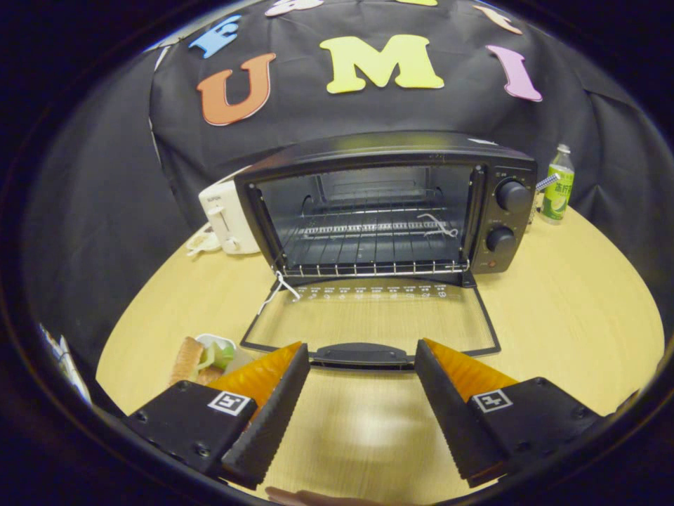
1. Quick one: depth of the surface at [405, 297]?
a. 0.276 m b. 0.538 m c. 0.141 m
a
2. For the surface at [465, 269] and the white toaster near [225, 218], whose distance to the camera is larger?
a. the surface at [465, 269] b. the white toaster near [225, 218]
b
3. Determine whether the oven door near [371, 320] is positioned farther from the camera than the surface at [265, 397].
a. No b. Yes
b
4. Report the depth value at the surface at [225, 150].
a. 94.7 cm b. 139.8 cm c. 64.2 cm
c
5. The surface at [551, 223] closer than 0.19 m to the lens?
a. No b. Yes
a
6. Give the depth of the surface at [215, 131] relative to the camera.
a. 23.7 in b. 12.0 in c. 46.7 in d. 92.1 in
a
